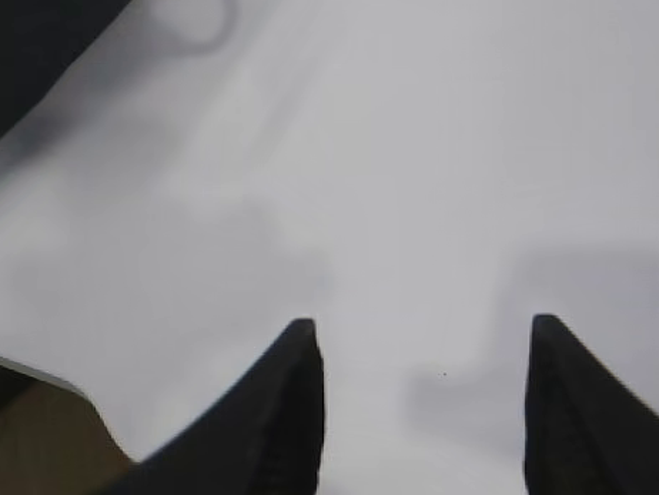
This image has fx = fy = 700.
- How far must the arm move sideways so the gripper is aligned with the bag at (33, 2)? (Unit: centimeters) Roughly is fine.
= left by 22
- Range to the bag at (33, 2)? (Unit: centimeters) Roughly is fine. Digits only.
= 40
